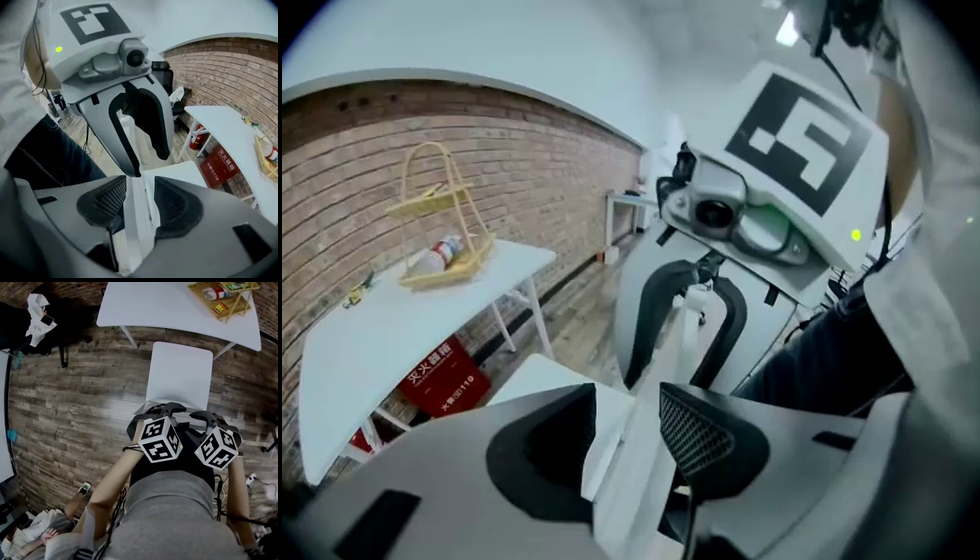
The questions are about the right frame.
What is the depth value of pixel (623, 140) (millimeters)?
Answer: Close to 1969 millimeters.
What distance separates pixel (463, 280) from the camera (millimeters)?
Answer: Roughly 368 millimeters from the viewpoint.
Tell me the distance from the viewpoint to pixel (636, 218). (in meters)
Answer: About 3.159 meters.
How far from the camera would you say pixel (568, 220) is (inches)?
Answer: About 58.5 inches.
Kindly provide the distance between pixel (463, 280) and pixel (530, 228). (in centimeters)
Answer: 84.2 centimeters or so.
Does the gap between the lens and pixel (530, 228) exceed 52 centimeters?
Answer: yes
